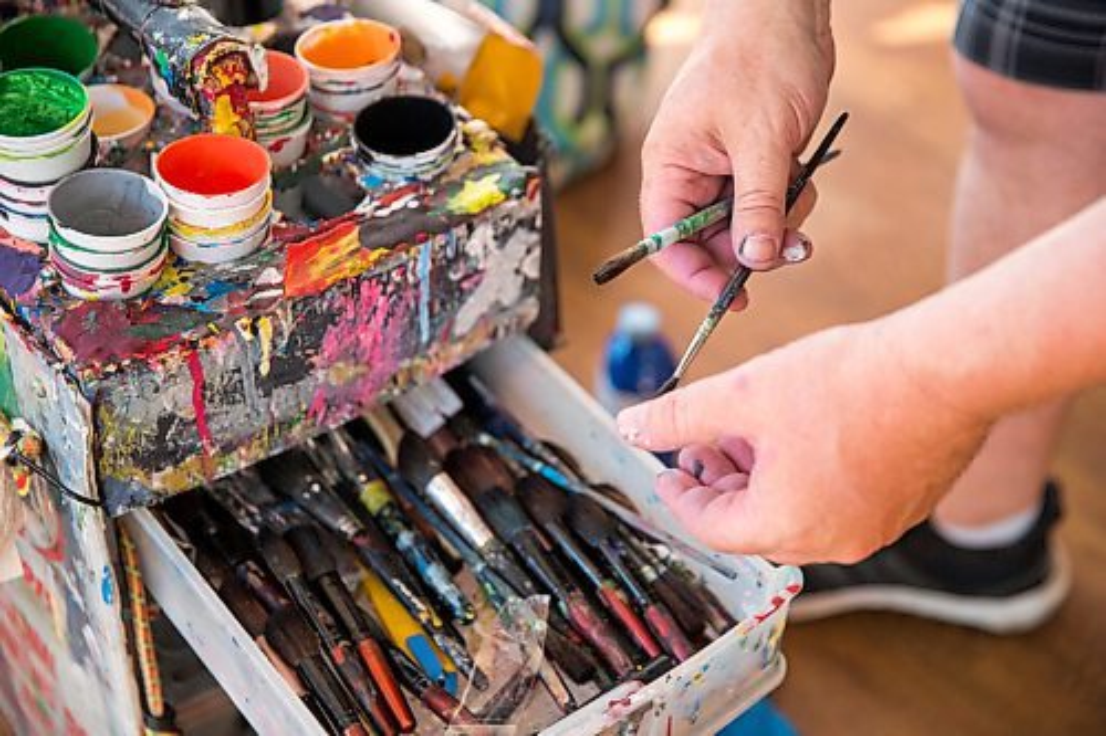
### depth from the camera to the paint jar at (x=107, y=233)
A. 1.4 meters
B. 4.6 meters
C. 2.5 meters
A. 1.4 meters

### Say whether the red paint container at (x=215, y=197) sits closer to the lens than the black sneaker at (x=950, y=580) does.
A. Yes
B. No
A. Yes

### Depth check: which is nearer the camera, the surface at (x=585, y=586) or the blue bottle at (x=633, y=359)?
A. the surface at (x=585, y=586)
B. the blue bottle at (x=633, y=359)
A. the surface at (x=585, y=586)

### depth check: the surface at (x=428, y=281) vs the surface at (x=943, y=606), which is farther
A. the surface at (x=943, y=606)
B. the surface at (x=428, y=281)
A. the surface at (x=943, y=606)

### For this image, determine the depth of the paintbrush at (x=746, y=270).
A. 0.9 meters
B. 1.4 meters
B. 1.4 meters

